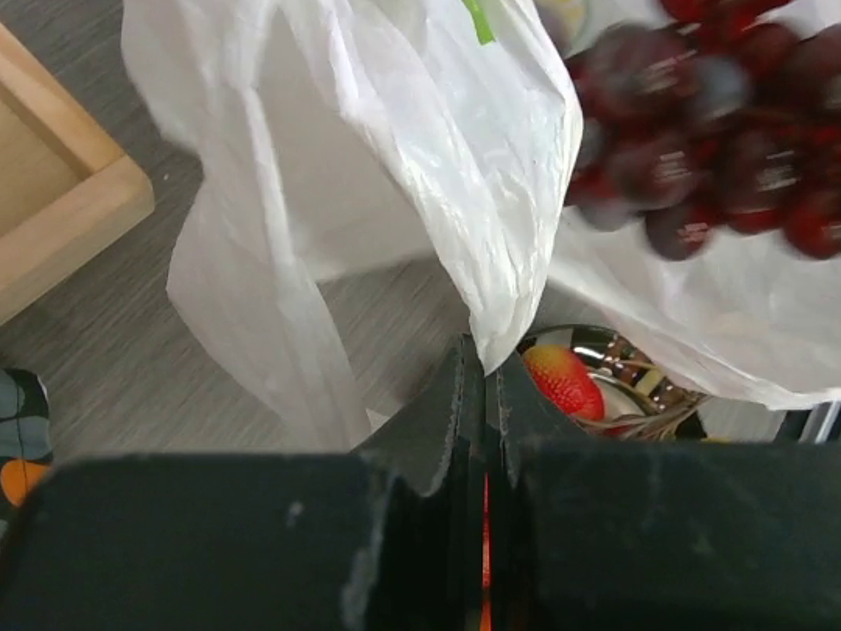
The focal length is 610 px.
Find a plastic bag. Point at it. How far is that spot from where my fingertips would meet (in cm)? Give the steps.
Where the fingertips would meet: pixel (483, 351), depth ≈ 14.9 cm
Plastic bag: pixel (355, 66), depth ≈ 11.4 cm
Forward = object depth - fingertip depth = 11.4 - 14.9 = -3.5 cm
Right of the fingertips ≈ -2.3 cm
Down from the fingertips ≈ -5.7 cm
Total distance = √(forward² + right² + down²) = √((-3.5)² + (-2.3)² + (-5.7)²) = 7.1 cm
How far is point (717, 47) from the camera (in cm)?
14.9
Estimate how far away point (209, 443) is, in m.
0.301
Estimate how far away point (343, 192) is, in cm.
12.4
